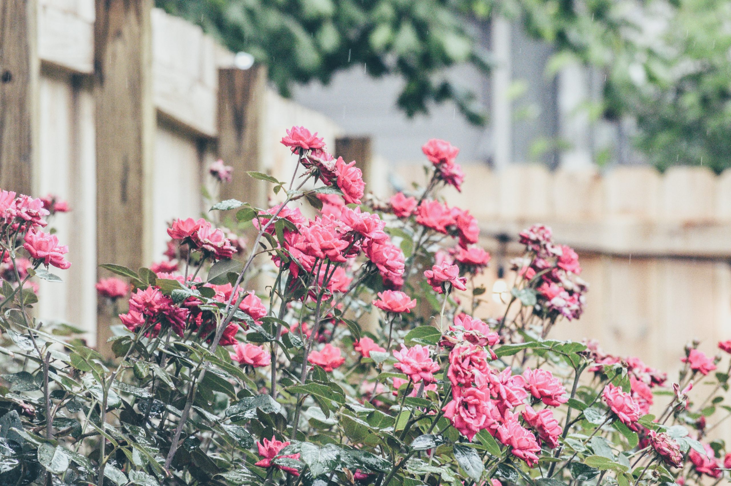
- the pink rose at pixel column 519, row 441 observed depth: 1.14 meters.
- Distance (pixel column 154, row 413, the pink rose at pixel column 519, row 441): 0.41 meters.
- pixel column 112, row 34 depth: 1.67 meters.
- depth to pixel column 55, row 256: 1.21 meters.
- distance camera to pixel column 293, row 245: 1.21 meters.
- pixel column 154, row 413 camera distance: 1.24 meters.
